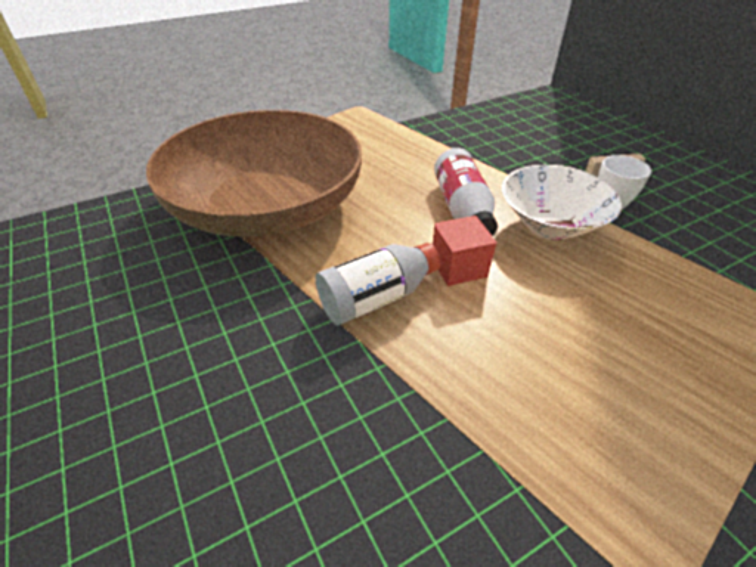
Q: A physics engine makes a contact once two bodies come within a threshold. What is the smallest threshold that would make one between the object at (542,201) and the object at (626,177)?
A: about 1.8 cm
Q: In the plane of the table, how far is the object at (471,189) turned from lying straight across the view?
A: about 82°
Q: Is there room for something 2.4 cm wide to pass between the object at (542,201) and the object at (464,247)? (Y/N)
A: Y
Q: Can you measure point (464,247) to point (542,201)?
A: about 17.4 cm
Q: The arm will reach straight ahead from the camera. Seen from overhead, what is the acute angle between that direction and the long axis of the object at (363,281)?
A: about 59°
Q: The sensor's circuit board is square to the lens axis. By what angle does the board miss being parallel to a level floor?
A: about 46°
